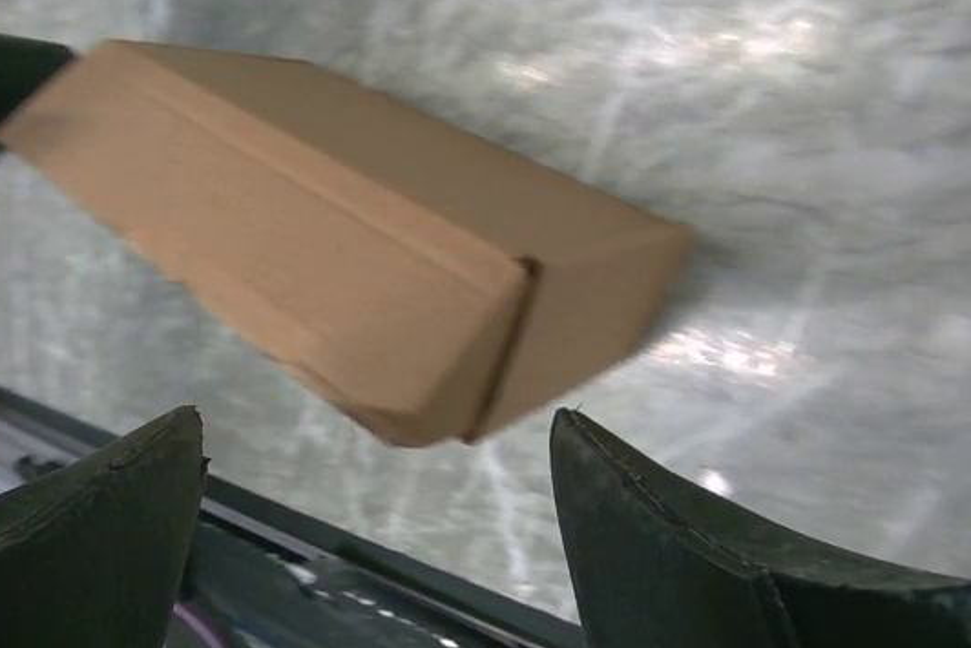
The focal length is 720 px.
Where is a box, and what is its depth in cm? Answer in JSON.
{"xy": [433, 278], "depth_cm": 15.9}
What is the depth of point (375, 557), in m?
0.35
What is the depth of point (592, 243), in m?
0.18
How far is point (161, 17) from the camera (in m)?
0.37
